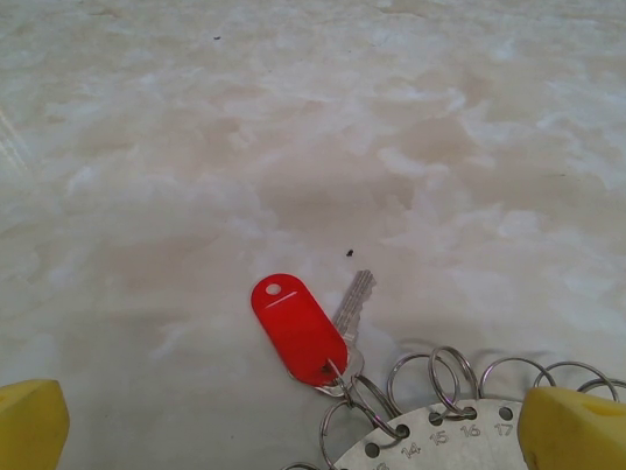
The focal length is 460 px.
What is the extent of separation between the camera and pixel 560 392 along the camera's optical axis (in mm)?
87

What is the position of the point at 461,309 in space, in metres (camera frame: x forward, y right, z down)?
(0.176, 0.056, 0.028)

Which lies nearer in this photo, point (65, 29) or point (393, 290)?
point (393, 290)

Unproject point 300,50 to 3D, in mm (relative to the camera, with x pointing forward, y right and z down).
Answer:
(292, -8, -117)

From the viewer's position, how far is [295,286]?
181 mm

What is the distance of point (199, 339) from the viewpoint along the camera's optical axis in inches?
6.59

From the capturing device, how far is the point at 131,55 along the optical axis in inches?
11.49

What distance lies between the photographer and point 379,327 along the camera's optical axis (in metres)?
0.17

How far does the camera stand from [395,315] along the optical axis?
0.17 m

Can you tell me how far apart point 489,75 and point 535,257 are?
0.13 metres

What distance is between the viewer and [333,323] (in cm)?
17.2

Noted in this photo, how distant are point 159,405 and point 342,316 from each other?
0.07 meters

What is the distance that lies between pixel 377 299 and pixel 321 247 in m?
0.03

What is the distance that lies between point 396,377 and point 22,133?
232 millimetres

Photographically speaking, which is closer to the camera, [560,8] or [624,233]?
[624,233]

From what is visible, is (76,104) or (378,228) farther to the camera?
(76,104)

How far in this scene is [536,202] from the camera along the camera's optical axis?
0.21m

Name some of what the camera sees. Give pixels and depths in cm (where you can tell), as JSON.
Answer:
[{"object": "keyring", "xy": [436, 460]}, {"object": "red-tagged key", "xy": [299, 327], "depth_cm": 16.9}]
